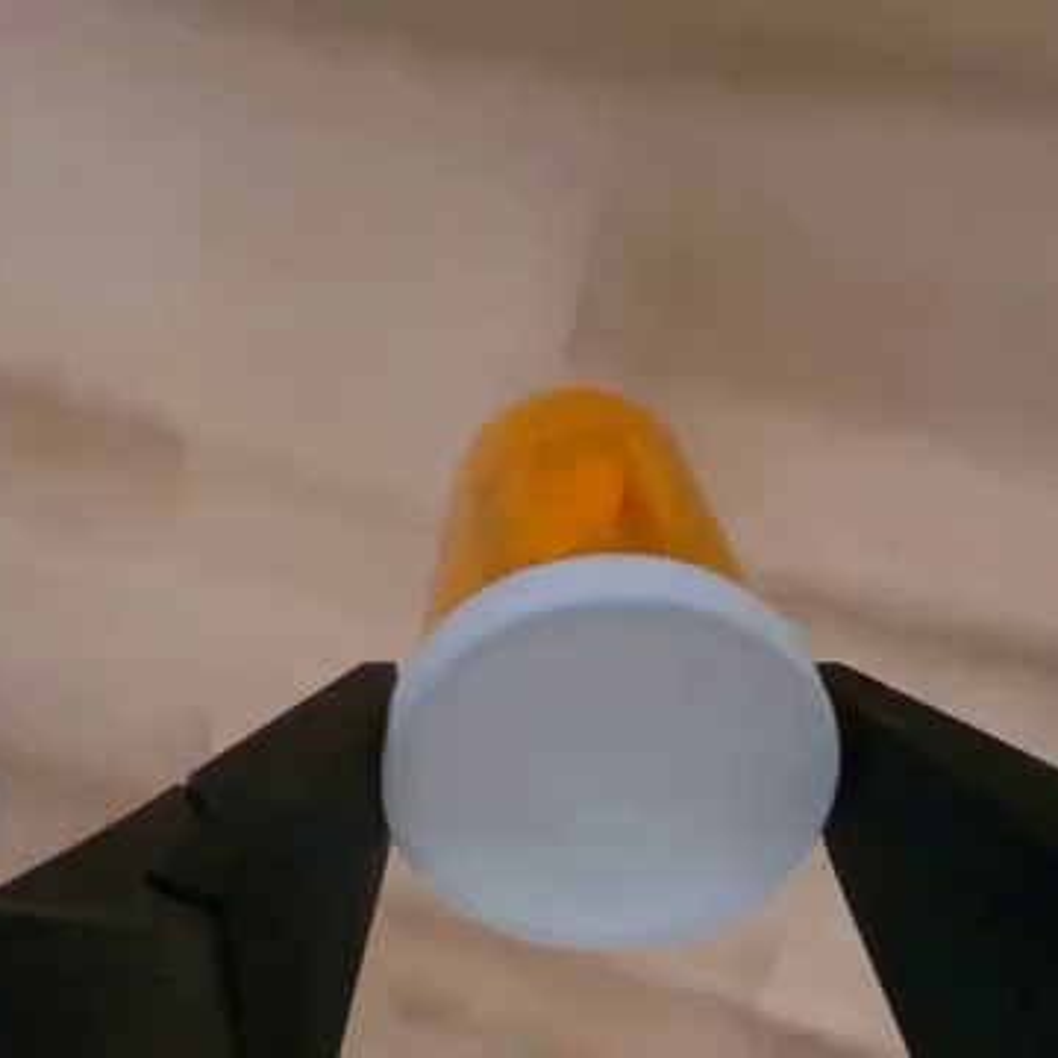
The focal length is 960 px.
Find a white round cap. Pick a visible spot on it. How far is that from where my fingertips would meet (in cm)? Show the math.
Where the fingertips would meet: at (614, 701), depth ≈ 10.9 cm
White round cap: at (606, 706), depth ≈ 8.9 cm
Ahead = object depth − fingertip depth = 8.9 − 10.9 = -2.0 cm
Right of the fingertips ≈ -0.3 cm
Down from the fingertips ≈ -0.3 cm
Distance = √(ahead² + right² + down²) = √((-2.0)² + (-0.3)² + (-0.3)²) = 2.0 cm
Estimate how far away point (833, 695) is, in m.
0.097
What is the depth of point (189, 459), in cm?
28.5
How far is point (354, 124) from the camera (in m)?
0.251
